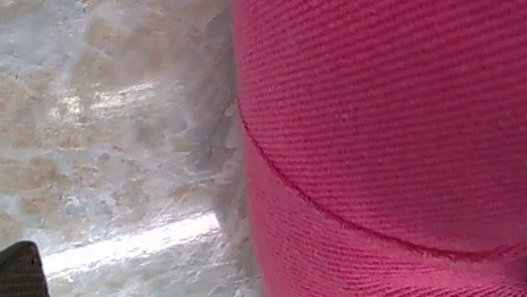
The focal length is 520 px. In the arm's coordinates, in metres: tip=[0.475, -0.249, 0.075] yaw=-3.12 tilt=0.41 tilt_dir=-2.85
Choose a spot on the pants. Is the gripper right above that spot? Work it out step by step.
Pants: pixel (456, 33)
Where the gripper would land: (264, 226)
Error right in the image ≈ 0.019 m
Error up in the image ≈ 0.046 m
Image right, in the arm's axes = (cos(yaw), sin(yaw)) = (cos(-3.12), sin(-3.12)) = (-1.000, -0.022)
Image up, in the arm's axes = (-sin(yaw), cos(yaw)) = (0.022, -1.000)
Move = error right · image right + error up · image up = 0.019 · (-1.000, -0.022) + 0.046 · (0.022, -1.000) = (-0.018, -0.046) m
Goal = tip + move = (0.475, -0.249) + (-0.018, -0.046) = (0.457, -0.295) m
Distance to move = √((-0.018)² + (-0.046)²) = 0.049 m
Lined up (within 0.02 m)? 0.049 ≥ 0.02, so no
